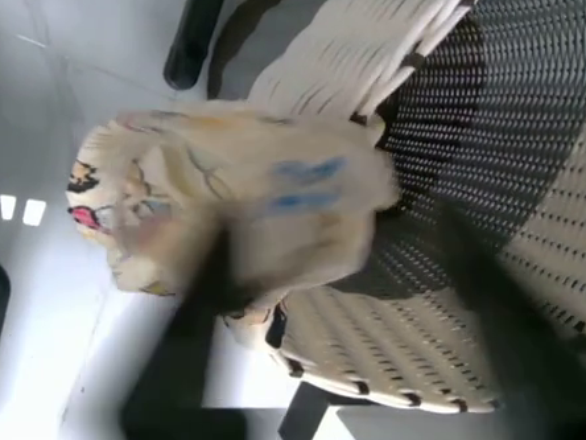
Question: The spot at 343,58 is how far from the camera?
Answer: Approximately 20.1 centimeters.

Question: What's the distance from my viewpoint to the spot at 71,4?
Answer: Approximately 47.4 centimeters.

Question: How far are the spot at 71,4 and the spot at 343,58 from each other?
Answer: Approximately 41.8 centimeters.

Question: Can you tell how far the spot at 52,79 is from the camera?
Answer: Approximately 49.3 centimeters.

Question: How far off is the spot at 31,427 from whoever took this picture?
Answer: Approximately 64.5 centimeters.

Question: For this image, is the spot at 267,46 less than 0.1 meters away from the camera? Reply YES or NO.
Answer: NO.

